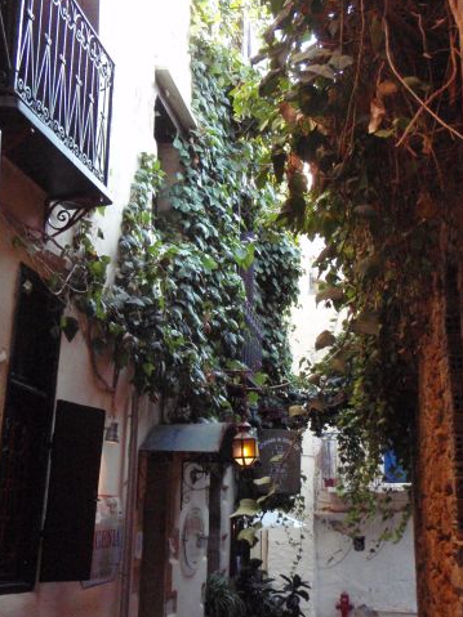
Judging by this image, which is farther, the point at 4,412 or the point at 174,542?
the point at 174,542

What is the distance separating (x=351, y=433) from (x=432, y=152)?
21.0 feet

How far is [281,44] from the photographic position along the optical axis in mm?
4834

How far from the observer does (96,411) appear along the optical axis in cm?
634

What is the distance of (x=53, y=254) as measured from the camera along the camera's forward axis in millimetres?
6047

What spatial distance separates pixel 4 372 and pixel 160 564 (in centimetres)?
388

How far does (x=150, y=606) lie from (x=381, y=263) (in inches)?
199

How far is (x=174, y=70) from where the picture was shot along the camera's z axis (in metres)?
9.32

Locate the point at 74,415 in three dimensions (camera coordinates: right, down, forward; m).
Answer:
(-1.05, 0.71, 6.15)

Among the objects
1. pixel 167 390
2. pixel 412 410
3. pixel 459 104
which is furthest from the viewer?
pixel 167 390

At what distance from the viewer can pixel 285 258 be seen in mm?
14108

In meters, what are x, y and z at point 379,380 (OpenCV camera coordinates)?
(1.08, 0.53, 6.74)

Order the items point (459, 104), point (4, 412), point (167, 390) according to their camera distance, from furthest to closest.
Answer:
point (167, 390)
point (4, 412)
point (459, 104)

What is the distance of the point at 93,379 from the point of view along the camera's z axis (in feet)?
22.8

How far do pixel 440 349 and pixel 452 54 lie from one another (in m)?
1.52

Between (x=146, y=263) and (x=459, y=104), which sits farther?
(x=146, y=263)

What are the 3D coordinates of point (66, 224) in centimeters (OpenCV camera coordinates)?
(-113, -57, 626)

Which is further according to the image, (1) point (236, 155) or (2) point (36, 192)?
(1) point (236, 155)

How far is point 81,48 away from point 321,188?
7.37ft

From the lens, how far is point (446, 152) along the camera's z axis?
4408 millimetres

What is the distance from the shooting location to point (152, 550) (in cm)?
868

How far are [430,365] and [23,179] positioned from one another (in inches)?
106

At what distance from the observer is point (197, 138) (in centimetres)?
1013
